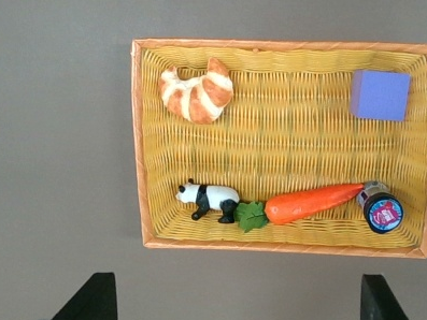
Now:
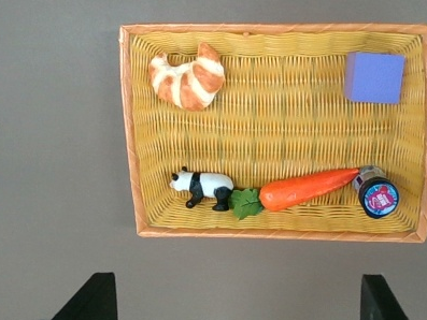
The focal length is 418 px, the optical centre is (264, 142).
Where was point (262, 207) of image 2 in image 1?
[268, 221]
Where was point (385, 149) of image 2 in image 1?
[389, 165]
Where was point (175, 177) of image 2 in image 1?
[182, 189]
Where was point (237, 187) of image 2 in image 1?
[242, 200]
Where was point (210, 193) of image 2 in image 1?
[216, 206]
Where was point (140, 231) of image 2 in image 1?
[146, 242]
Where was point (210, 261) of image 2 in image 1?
[214, 273]
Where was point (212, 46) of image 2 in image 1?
[222, 61]
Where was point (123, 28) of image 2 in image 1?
[135, 42]
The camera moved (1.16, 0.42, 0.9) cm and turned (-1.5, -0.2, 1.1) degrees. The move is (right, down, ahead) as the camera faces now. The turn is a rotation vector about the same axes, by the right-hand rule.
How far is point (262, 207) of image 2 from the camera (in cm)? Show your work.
Same point in image 1: (268, 221)
Lens distortion: small
Corrected for the turn = (268, 221) rotated by (1.5, 0.2, -1.1) degrees = (271, 210)
Disparity in x = 271 - 262 = 9 px, too small to triangulate
Depth by eye ≈ 59.7 cm
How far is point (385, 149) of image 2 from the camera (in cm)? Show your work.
Same point in image 1: (389, 165)
Lens distortion: small
Corrected for the turn = (389, 165) rotated by (1.5, 0.2, -1.1) degrees = (391, 152)
Disparity in x = 391 - 385 = 6 px, too small to triangulate
Depth by eye ≈ 58.8 cm
